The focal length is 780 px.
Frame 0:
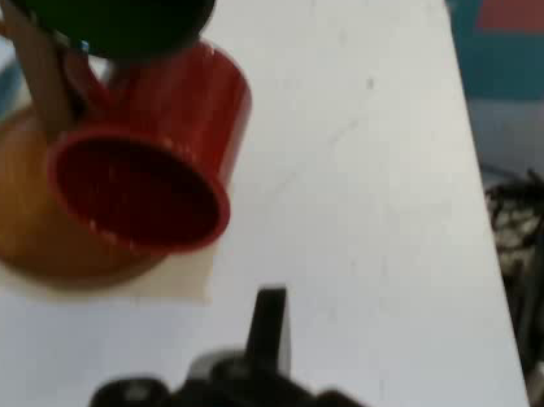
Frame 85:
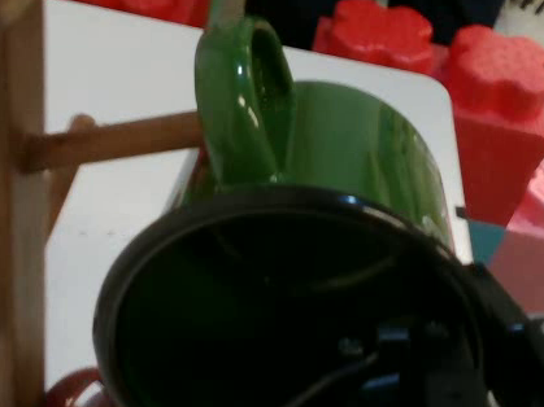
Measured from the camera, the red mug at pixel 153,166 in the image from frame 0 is 19.7in away.
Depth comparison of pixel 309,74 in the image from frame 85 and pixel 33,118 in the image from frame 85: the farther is pixel 309,74 in the image from frame 85.
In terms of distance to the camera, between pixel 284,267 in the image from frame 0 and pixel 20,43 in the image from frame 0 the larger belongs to pixel 284,267 in the image from frame 0.
